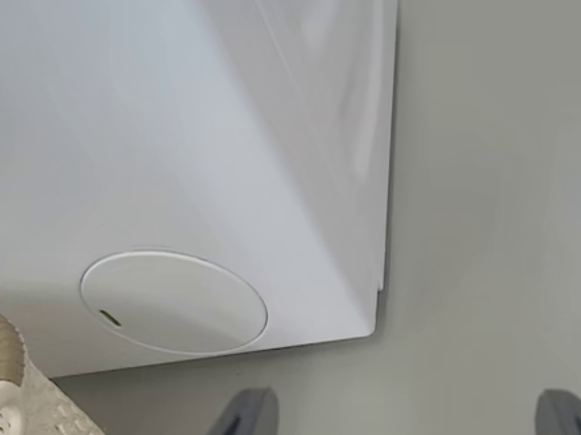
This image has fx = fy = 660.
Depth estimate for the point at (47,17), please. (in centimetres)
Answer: 26.5
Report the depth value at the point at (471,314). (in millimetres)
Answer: 408
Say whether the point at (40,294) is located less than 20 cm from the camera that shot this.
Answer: no
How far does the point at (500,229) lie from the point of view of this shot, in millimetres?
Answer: 444
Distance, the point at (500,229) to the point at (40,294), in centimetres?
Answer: 29.8
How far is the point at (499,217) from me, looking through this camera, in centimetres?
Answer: 45.3
